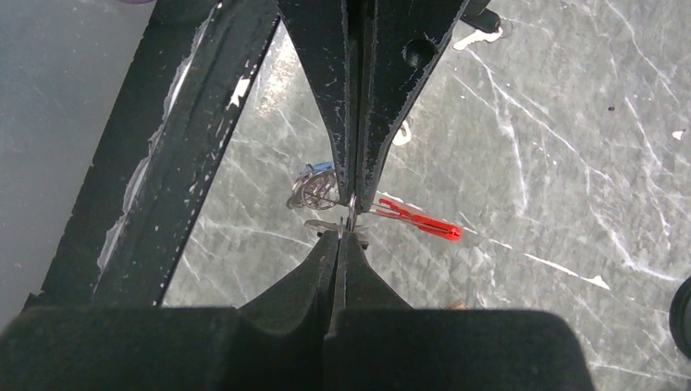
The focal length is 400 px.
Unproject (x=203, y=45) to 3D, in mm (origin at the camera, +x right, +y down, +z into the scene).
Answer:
(-144, -153, 410)

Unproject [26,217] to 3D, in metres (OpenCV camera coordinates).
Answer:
(-0.328, 0.023, 0.417)

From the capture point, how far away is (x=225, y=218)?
420 mm

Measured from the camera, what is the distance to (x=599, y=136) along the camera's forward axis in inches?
16.34

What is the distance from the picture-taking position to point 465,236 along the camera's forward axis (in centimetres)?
42.0

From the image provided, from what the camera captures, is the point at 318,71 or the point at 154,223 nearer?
the point at 318,71

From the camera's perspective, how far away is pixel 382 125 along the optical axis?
12.2 cm

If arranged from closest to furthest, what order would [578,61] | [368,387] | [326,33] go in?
1. [368,387]
2. [326,33]
3. [578,61]

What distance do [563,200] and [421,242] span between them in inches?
6.22

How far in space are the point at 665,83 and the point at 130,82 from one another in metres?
0.559

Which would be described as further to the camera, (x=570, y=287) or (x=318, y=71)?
(x=570, y=287)

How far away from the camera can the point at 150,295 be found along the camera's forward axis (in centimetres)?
42.2

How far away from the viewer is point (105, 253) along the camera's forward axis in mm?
417

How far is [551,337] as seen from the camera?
0.032 meters

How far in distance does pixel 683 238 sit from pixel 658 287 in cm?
6.0

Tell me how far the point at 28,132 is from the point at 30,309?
0.596ft

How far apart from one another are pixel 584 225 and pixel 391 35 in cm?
41.1

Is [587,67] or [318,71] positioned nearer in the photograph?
[318,71]

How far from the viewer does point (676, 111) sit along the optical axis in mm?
413

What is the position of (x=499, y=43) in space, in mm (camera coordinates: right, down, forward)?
(161, -159, 412)

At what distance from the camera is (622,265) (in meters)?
0.420

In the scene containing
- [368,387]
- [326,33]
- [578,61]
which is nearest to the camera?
[368,387]

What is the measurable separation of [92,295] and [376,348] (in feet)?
1.566
